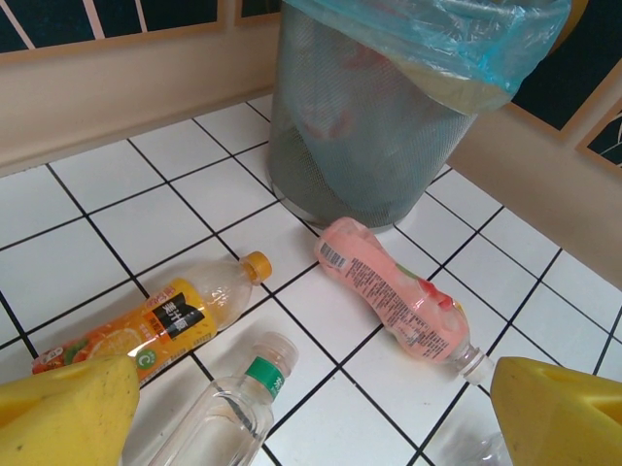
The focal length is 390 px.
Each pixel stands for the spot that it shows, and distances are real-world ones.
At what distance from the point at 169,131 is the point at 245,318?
30.4cm

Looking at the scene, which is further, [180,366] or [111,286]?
[111,286]

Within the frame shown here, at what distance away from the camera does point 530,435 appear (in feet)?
0.259

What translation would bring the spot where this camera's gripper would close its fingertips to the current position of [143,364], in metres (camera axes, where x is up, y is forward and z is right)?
(-0.064, 0.197, -0.127)

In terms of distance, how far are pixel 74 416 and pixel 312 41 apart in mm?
319

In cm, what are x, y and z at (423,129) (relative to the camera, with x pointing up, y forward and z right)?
(9.4, 34.3, 10.2)

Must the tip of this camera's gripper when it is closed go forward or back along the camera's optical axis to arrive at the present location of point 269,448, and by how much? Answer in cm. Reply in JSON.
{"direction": "forward", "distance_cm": 22.2}

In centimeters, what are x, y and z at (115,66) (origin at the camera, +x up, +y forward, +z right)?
(21.2, 47.8, -24.3)

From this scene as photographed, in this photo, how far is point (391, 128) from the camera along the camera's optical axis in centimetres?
34.5

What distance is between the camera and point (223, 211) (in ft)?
1.528

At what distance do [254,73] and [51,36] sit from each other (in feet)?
1.025

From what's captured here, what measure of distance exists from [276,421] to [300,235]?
21.2 cm

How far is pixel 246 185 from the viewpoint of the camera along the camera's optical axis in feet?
1.644

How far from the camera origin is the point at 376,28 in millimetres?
263

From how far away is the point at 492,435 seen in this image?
0.362 metres

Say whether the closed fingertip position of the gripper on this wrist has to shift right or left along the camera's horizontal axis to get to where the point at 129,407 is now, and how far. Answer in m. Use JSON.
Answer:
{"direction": "left", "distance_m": 0.044}

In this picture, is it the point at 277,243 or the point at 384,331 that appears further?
the point at 277,243

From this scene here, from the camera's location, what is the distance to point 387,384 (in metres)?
0.371

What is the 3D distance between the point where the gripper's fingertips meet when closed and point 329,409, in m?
0.280

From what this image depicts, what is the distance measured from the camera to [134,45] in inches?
18.80

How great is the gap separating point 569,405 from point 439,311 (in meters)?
0.303

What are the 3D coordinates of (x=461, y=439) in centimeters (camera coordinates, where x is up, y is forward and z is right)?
(-18.9, 35.3, 14.1)

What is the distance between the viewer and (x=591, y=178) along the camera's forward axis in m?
0.554

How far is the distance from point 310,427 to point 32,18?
19.03 inches

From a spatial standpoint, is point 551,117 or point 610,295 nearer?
point 610,295

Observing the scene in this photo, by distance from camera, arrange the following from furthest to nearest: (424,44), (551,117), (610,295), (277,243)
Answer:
(551,117)
(610,295)
(277,243)
(424,44)

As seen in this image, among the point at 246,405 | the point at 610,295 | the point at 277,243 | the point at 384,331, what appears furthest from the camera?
the point at 610,295
